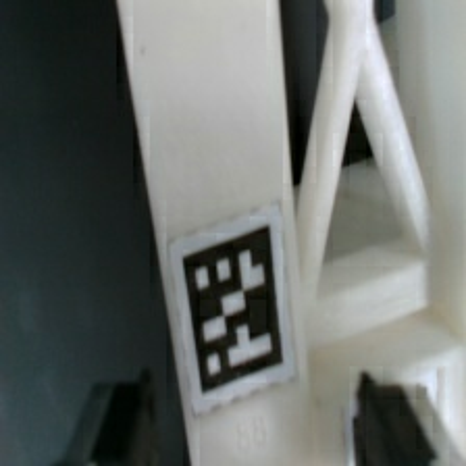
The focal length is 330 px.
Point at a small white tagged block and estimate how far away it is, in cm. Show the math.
Location: (229, 286)
Endpoints: (179, 315), (288, 303)
Apparent span = sqrt((288 - 179)^2 + (315 - 303)^2) = 110 px
True span: about 2.5 cm
Distance = focal length * true span / apparent span = 330 * 2.5 / 110 = 7.5 cm
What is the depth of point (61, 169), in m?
0.163
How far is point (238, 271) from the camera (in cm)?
7.5
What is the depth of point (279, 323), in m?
0.078
